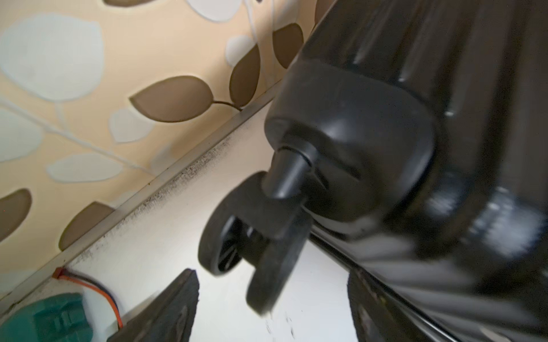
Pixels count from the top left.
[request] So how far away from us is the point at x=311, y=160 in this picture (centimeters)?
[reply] 9.2
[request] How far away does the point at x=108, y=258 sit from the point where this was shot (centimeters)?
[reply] 28.4
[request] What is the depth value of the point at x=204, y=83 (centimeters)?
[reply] 28.5
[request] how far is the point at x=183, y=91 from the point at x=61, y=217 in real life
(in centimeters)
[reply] 24.1
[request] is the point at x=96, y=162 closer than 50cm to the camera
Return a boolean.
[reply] true
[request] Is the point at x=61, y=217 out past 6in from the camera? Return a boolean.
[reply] true
